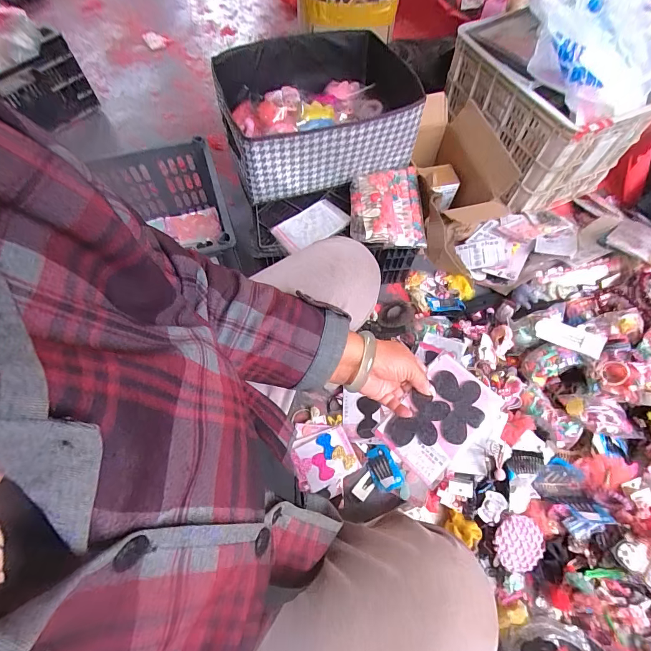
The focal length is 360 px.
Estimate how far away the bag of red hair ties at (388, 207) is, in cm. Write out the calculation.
Opposite edges: (391, 169), (391, 247)
True span ≈ 17.7 cm
Apparent span = 247 - 169 = 78 px
Distance = focal length · true span / apparent span = 360 · 17.7 / 78 = 81.7 cm
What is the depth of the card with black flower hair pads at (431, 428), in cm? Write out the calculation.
Opposite edges: (481, 381), (402, 462)
True span ≈ 14.2 cm
Apparent span = √((481 - 402)² + (462 - 381)²) = 113 px
Distance = focal length · true span / apparent span = 360 · 14.2 / 113 = 45.2 cm
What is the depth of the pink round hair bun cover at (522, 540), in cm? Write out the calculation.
Opposite edges: (520, 515), (520, 574)
True span ≈ 11.1 cm
Apparent span = 574 - 515 = 59 px
Distance = focal length · true span / apparent span = 360 · 11.1 / 59 = 67.7 cm
